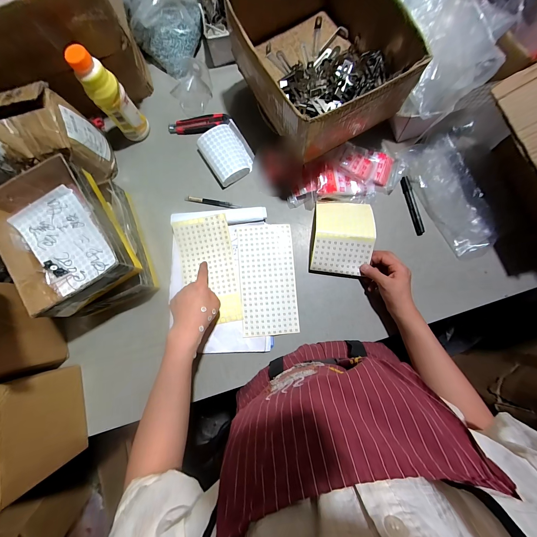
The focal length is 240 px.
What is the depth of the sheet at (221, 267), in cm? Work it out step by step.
Edge pixels: (199, 216), (220, 323)
Physical span parallel to the image plane ≈ 24.4 cm
Apparent span = √((220 − 199)² + (323 − 216)²) = 109 px
Distance = focal length × physical span / apparent span = 240 × 24.4 / 109 = 53.7 cm
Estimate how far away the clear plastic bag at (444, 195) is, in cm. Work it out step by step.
Edge pixels: (432, 139), (465, 258)
Physical span parallel to the image plane ≈ 27.7 cm
Apparent span = √((465 − 432)² + (258 − 139)²) = 123 px
Distance = focal length × physical span / apparent span = 240 × 27.7 / 123 = 54.0 cm
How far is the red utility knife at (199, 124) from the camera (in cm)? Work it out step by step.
Edge pixels: (168, 131), (230, 118)
Physical span parallel to the image plane ≈ 15.6 cm
Apparent span = √((230 − 168)² + (131 − 118)²) = 63 px
Distance = focal length × physical span / apparent span = 240 × 15.6 / 63 = 59.4 cm
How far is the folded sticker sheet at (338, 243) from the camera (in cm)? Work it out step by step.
Edge pixels: (342, 202), (342, 275)
Physical span parallel to the image plane ≈ 15.4 cm
Apparent span = 275 − 202 = 73 px
Distance = focal length × physical span / apparent span = 240 × 15.4 / 73 = 50.6 cm
